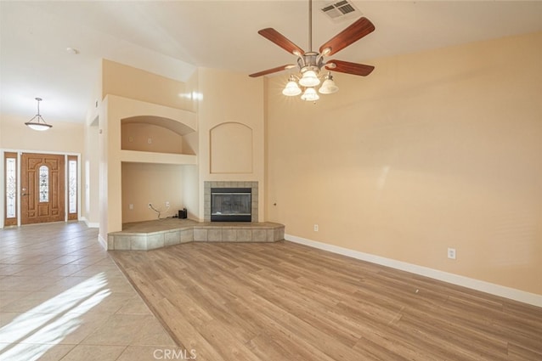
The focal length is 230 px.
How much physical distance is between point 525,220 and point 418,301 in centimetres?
153

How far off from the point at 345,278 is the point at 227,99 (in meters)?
4.22

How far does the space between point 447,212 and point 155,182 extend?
5877mm

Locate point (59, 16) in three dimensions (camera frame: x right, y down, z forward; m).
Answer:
(-2.97, -2.30, 3.29)

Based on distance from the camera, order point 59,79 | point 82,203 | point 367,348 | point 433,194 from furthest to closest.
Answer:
point 82,203 → point 59,79 → point 433,194 → point 367,348

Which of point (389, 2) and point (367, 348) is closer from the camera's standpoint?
point (367, 348)

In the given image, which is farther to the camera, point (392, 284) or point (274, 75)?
point (274, 75)

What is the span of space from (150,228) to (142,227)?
0.74ft

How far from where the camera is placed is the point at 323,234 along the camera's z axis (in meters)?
4.42

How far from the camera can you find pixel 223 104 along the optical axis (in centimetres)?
523

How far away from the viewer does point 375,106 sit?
3727mm

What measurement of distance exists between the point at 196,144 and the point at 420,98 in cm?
436

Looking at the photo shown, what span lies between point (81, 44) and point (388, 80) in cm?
508

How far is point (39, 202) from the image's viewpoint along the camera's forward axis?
7.12 meters

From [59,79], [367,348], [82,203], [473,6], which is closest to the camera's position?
[367,348]

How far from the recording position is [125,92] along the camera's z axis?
15.6ft

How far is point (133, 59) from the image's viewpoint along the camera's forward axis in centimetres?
464

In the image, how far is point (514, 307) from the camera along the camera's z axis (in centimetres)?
253

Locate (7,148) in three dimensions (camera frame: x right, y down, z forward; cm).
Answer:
(-740, -90, 656)

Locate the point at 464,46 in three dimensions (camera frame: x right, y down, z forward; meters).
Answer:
(2.49, -1.73, 3.01)

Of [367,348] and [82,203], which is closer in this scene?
[367,348]

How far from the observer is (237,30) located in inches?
133

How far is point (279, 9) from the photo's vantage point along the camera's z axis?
2.85 meters
